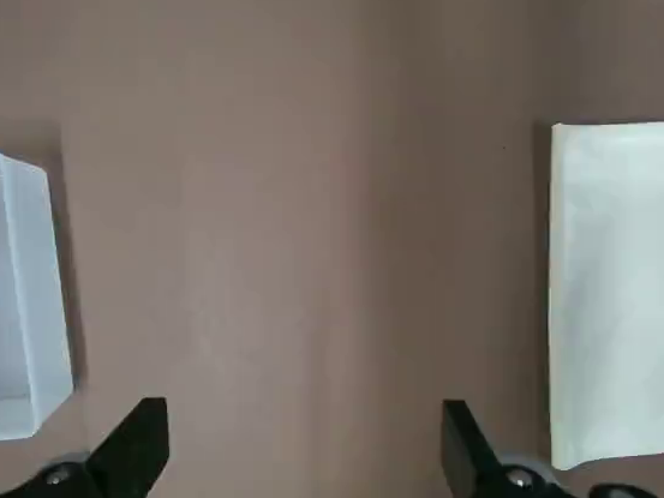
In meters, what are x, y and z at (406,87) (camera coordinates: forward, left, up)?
(0.614, -0.098, 0.213)

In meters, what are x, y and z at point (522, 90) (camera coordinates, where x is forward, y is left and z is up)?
(0.621, -0.255, 0.211)

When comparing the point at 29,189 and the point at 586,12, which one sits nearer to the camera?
the point at 29,189

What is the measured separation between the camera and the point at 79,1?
588mm

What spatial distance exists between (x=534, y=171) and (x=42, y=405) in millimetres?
691

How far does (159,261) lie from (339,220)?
0.25 m

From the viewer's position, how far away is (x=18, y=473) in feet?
2.07

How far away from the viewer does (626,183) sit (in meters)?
0.63

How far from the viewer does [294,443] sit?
25.44 inches

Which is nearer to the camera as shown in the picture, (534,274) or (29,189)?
(29,189)

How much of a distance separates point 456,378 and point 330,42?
48.5cm

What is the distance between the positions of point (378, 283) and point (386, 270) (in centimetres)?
2.0

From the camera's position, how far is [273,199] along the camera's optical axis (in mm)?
618

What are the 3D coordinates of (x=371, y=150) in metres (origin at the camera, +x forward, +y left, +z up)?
(0.619, -0.053, 0.130)

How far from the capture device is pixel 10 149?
599mm

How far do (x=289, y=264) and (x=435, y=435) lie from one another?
1.043 feet

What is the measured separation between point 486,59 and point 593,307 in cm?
37.0

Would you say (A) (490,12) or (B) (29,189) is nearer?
(B) (29,189)

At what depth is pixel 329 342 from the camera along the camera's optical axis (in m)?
0.64

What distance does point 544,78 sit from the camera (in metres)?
0.62

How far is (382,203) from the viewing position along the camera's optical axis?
2.051ft
